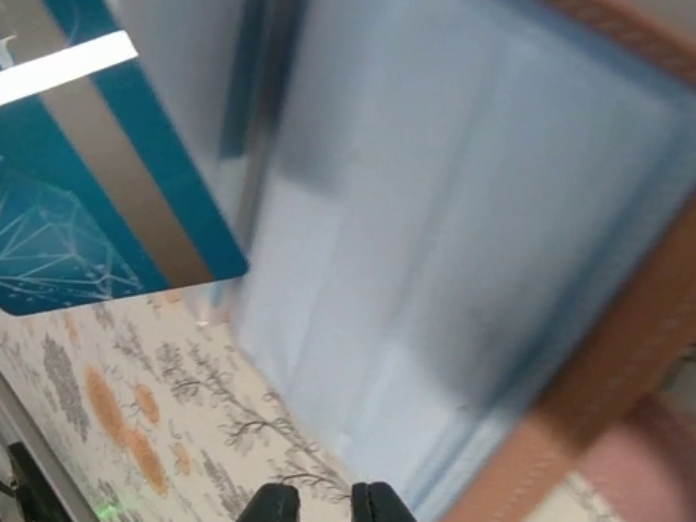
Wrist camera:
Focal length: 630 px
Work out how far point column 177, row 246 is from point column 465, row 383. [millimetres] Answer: Approx. 52 mm.
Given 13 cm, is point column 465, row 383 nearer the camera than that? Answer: Yes.
